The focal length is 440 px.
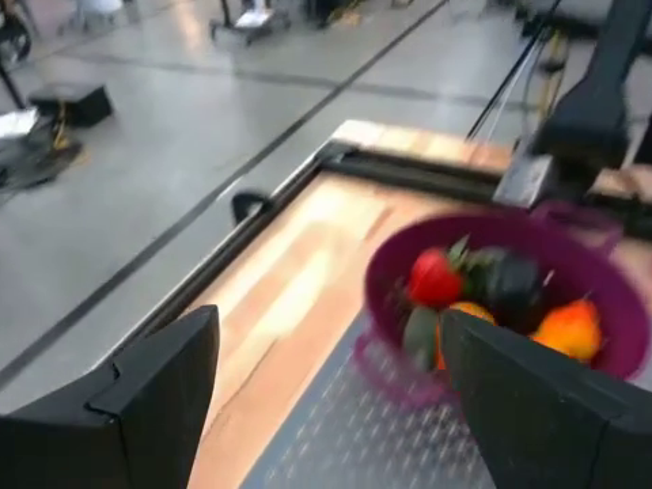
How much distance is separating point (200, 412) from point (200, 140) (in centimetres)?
299.7

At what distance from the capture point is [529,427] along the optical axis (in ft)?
0.252

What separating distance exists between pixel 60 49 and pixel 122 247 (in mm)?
3704

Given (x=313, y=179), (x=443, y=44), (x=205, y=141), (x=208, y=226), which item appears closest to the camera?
(x=313, y=179)

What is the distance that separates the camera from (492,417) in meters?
0.087

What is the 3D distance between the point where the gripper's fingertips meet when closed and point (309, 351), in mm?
398

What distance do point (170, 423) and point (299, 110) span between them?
3168 mm

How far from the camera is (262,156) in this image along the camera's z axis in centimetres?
264.8

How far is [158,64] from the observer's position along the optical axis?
4059 millimetres

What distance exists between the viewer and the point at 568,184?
582 millimetres

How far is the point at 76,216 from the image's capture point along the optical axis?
2.321 meters

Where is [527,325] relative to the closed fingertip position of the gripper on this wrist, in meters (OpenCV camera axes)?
(0.123, 0.030, 0.171)

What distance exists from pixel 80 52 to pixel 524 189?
16.910 feet

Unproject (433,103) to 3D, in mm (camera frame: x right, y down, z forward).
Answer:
(703, -924, 2960)

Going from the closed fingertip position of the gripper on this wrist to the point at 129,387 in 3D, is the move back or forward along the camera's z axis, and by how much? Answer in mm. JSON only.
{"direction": "back", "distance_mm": 47}

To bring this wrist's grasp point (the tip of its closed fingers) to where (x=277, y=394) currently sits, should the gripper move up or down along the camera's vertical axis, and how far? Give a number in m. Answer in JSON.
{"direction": "down", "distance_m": 0.136}

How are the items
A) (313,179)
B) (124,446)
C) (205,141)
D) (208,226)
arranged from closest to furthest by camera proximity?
(124,446), (313,179), (208,226), (205,141)

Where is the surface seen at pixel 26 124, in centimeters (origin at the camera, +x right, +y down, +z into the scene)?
(-212.0, -85.3, 293.7)

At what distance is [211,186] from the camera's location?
8.046ft

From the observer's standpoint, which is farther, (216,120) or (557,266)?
(216,120)

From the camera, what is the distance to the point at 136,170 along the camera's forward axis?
2.651 metres

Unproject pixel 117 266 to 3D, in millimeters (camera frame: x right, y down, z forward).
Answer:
(-976, 105, 1980)

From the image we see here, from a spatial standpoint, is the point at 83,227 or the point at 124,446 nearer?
the point at 124,446

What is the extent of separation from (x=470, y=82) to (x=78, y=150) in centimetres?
279.4

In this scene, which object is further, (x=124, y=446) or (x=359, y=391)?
(x=359, y=391)

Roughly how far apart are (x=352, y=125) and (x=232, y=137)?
7.104 ft

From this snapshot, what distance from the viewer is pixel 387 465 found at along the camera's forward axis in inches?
11.85
